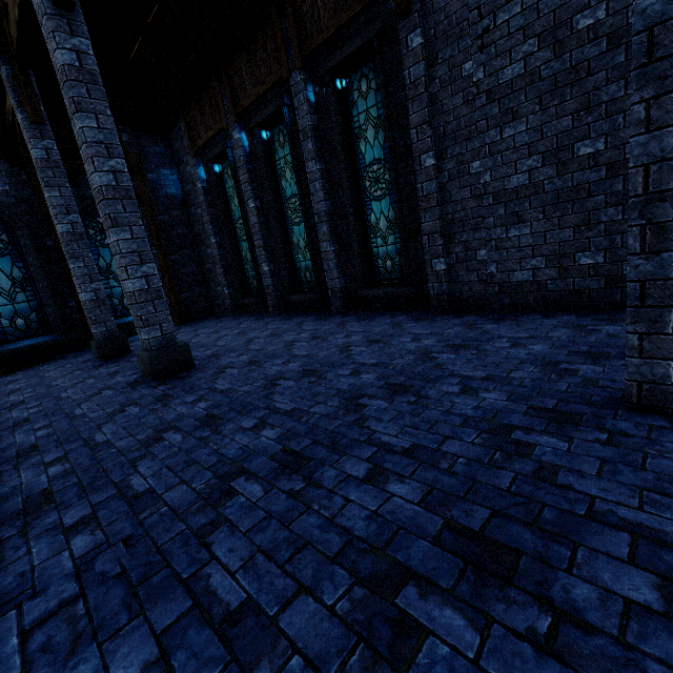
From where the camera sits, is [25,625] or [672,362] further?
[672,362]

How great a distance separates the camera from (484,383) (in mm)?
3436

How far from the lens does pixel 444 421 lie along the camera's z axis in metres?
2.87

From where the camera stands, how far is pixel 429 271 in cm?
691

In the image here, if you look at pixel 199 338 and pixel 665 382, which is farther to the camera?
pixel 199 338

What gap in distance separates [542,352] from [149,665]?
4.25 metres

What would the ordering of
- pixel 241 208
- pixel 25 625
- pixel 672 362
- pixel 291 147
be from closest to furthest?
1. pixel 25 625
2. pixel 672 362
3. pixel 291 147
4. pixel 241 208

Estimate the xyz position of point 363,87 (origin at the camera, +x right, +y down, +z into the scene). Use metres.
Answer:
(0.58, -5.40, 7.31)

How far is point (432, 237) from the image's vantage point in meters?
6.66

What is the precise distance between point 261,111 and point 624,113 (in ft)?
26.6

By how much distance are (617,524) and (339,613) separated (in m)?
1.41

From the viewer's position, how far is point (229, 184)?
1175cm

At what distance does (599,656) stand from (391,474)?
127 cm

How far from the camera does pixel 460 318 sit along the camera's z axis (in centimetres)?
629

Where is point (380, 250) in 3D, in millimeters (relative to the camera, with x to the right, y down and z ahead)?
(1065, -2091, 8211)

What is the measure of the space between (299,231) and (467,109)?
18.1 feet

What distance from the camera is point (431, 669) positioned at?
1.23 m

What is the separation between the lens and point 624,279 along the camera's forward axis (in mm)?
4898

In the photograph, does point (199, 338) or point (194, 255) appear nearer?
point (199, 338)

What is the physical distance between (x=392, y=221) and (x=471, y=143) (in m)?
2.32

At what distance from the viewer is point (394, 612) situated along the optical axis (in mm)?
1439

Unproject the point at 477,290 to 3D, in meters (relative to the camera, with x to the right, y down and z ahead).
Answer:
(2.69, -0.87, 6.41)

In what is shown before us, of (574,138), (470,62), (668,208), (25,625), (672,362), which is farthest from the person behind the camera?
(470,62)
